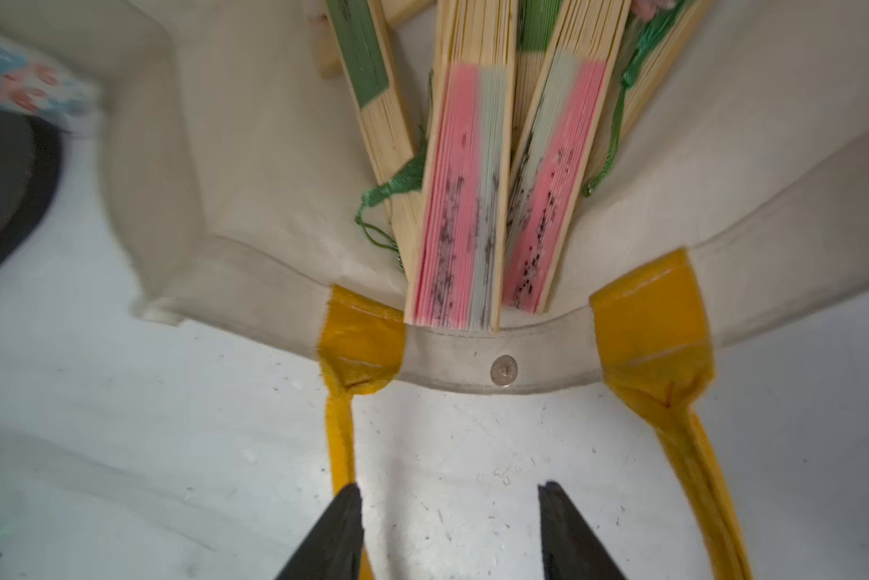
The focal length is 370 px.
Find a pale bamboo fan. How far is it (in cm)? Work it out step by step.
Location: (455, 284)
Edges: (429, 138), (509, 144)
Size in pixels = √((509 - 429)² + (144 - 138)²) = 80 px
Physical size ≈ 3.4 cm
Distance = focal length · physical size / size in pixels = 370 · 3.4 / 80 = 15.7 cm
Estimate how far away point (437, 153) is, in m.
0.158
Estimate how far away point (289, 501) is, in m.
0.208
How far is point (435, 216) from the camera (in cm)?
15.7
